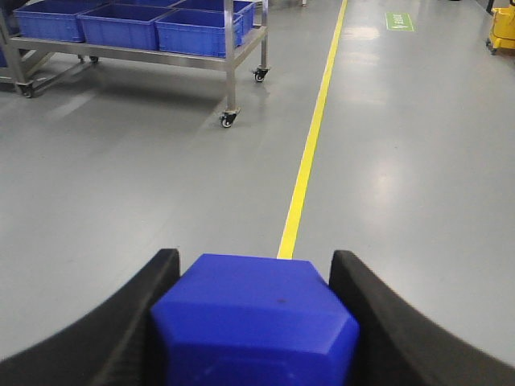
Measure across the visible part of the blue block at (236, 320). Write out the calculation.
Physical span ≈ 4.4 cm
Opposite edges: (154, 320), (355, 320)
Span in pixels = 355 - 154 = 201 px
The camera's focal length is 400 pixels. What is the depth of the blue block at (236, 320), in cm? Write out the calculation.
Depth = focal length × physical span / span in pixels = 400 × 4.4 / 201 = 8.8 cm
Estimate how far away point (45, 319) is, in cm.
126.7
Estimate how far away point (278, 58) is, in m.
3.27
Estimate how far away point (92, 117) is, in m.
2.38
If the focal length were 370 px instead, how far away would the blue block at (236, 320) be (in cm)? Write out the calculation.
Depth = focal length × physical span / span in pixels = 370 × 4.4 / 201 = 8.1 cm
